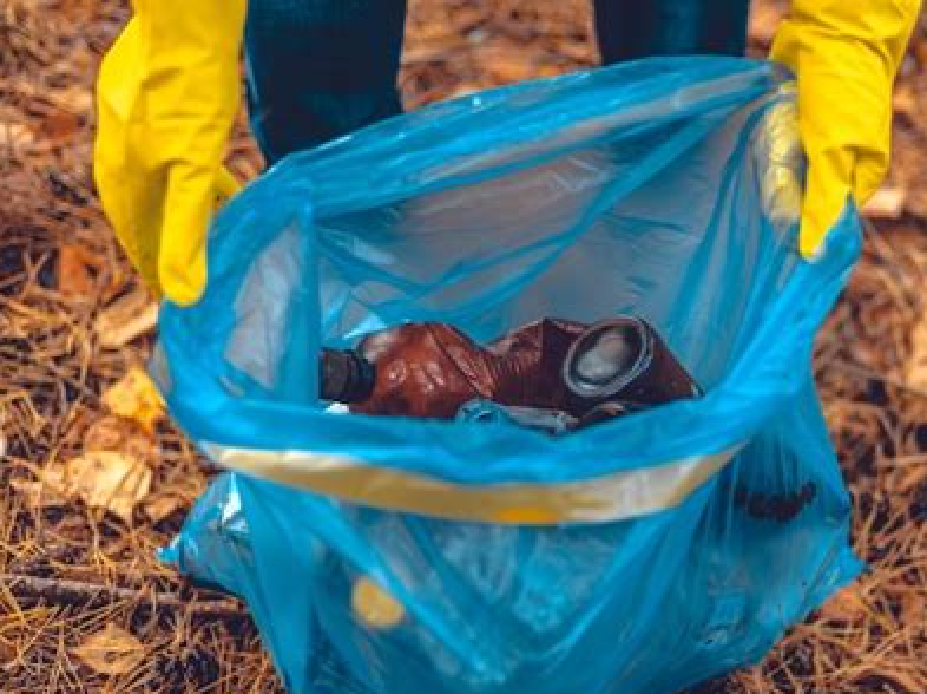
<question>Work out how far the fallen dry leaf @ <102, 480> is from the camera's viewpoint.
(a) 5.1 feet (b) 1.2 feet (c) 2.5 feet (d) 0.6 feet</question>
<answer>a</answer>
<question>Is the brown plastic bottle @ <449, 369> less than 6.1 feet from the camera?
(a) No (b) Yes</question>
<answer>b</answer>
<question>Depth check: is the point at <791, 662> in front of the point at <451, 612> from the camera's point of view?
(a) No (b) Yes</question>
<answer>a</answer>
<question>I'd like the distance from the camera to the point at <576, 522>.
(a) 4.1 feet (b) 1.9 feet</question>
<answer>a</answer>
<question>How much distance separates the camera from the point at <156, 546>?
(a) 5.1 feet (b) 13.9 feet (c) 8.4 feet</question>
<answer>a</answer>
